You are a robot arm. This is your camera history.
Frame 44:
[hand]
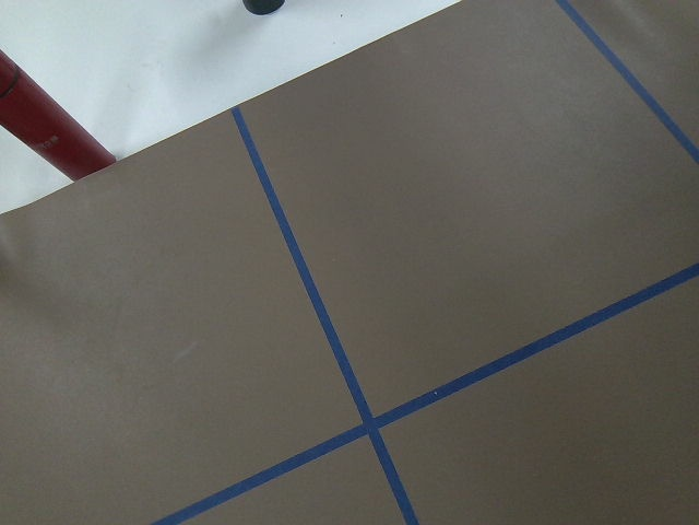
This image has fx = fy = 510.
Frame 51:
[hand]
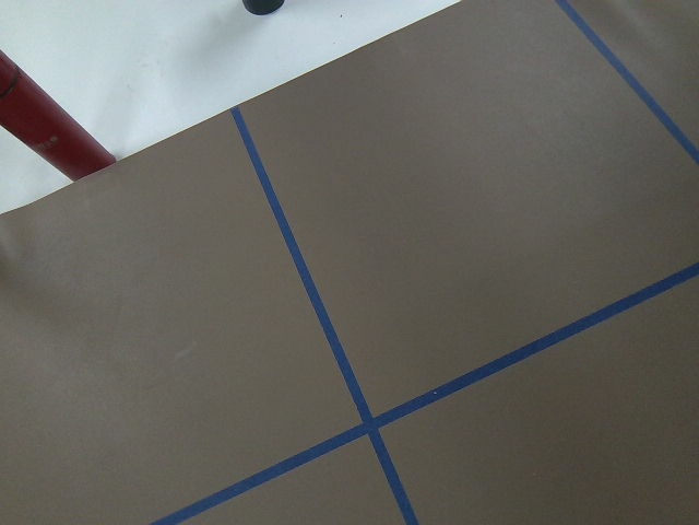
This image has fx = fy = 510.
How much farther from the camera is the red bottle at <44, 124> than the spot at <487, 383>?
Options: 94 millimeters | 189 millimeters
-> 94 millimeters
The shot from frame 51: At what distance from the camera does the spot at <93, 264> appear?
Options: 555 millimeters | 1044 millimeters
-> 555 millimeters
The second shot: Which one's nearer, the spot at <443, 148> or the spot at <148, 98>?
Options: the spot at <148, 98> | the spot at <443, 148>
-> the spot at <443, 148>
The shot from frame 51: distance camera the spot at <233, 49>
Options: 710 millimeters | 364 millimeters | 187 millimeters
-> 710 millimeters
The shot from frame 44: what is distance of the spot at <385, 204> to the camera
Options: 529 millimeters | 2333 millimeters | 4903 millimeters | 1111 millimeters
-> 529 millimeters
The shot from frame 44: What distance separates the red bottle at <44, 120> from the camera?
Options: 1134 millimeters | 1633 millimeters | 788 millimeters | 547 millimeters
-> 547 millimeters
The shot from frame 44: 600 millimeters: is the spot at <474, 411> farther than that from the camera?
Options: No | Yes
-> No
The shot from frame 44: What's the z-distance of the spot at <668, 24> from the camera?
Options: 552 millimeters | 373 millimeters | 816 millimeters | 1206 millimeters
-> 552 millimeters
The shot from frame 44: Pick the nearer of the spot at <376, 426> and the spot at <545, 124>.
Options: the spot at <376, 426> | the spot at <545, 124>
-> the spot at <376, 426>
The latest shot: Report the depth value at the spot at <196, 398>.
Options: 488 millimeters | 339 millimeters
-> 488 millimeters
